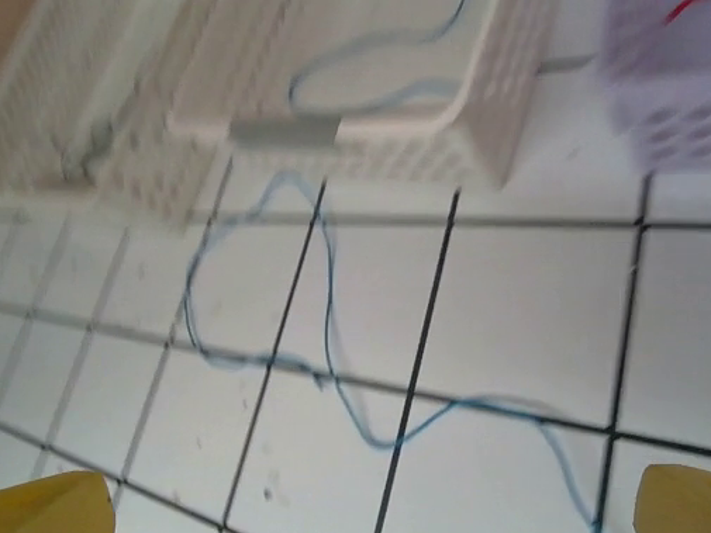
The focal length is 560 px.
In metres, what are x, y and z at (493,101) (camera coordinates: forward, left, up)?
(0.274, -0.067, 0.080)

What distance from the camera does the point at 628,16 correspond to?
0.244 meters

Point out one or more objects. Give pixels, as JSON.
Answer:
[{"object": "thin blue string-like cable", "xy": [328, 338]}]

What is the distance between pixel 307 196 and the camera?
38.7cm

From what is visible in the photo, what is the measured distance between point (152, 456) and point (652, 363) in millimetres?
310

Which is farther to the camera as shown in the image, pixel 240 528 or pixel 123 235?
pixel 123 235

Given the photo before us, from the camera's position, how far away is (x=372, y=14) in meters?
0.420

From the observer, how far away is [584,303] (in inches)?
10.42

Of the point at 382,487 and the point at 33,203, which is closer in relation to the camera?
the point at 382,487

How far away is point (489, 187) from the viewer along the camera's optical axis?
310mm

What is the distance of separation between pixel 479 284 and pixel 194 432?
0.207 meters

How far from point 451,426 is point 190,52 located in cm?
32.9

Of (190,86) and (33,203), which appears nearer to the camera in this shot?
(190,86)

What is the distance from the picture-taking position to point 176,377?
0.387 m

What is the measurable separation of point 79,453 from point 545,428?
1.116 ft

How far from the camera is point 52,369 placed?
0.466m

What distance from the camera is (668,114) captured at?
220mm

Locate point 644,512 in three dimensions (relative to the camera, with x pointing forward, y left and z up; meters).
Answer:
(0.089, -0.048, -0.041)
